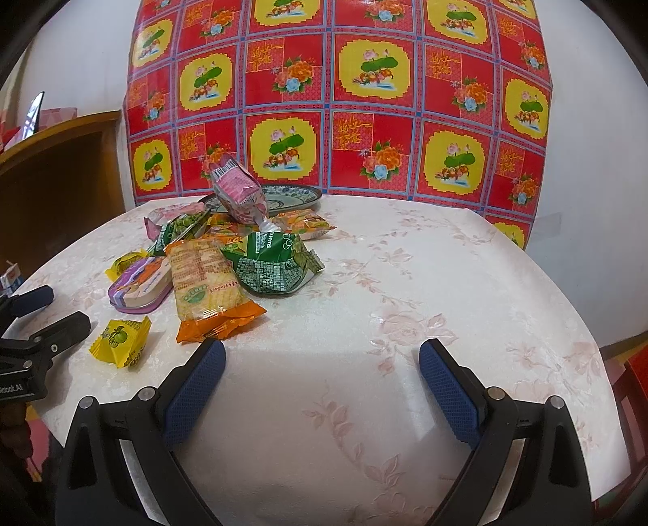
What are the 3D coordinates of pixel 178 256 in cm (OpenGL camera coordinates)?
(-10.4, 1.0, -15.4)

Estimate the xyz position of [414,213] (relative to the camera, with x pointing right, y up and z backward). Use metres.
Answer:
(0.120, 0.078, -0.315)

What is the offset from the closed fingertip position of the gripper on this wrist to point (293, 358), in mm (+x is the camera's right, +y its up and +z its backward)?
(-16, -6, 15)

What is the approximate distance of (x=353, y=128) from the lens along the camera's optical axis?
0.346 metres

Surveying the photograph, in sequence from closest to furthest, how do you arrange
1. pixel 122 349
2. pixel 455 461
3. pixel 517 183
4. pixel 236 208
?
1. pixel 455 461
2. pixel 122 349
3. pixel 236 208
4. pixel 517 183

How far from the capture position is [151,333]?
0.120 metres

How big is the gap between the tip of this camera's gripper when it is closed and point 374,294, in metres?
0.050

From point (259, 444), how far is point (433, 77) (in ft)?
1.551

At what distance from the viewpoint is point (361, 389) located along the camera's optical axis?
9.9 cm

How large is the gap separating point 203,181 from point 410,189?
14.85 inches

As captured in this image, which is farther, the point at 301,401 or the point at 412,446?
the point at 301,401

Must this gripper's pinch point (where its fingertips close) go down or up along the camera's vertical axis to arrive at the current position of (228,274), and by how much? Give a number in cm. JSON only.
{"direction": "up", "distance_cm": 3.5}

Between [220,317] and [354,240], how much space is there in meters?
0.157

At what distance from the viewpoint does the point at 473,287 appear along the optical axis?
0.166m

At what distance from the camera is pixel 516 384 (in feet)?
0.291

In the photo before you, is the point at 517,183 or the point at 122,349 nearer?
the point at 122,349

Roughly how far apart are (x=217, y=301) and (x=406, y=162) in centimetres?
36.6

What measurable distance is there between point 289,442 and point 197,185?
1.543 ft

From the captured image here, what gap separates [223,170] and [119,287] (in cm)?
12.8

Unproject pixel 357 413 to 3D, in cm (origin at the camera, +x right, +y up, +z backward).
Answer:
(1.3, -5.8, -8.9)

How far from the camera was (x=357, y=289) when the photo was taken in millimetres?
167

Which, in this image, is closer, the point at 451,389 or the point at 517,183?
the point at 451,389

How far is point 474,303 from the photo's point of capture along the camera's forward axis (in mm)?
149

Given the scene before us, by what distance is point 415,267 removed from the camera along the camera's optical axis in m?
0.193

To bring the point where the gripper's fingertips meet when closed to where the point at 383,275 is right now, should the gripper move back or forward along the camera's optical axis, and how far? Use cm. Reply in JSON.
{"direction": "forward", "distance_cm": 5.3}

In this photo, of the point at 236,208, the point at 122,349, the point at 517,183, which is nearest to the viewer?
the point at 122,349

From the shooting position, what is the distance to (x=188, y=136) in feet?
1.195
